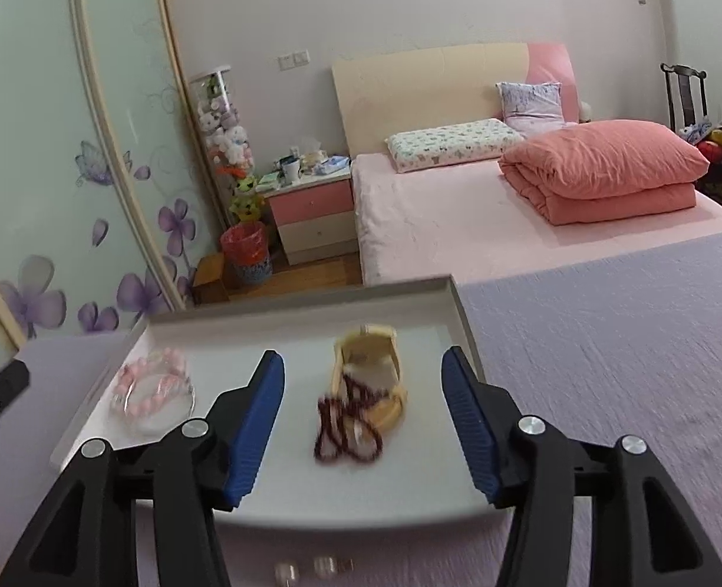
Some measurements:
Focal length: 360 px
Report the point-to-point distance between the spot at pixel [78, 328] and the spot at pixel [327, 43]. Answer: A string stretched from the spot at pixel [78, 328] to the spot at pixel [327, 43] would measure 5.9 feet.
Tell me the distance from the viewpoint to the folded salmon quilt. Answer: The depth at the folded salmon quilt is 2.7 feet.
Give a pixel on the lilac cloth, and its distance along the optical axis in feet. Answer: [659, 383], 0.6 feet
How far back from the lens is the spot at pixel [455, 534]? Answer: As far as I can tell, the spot at pixel [455, 534] is 0.5 feet from the camera.
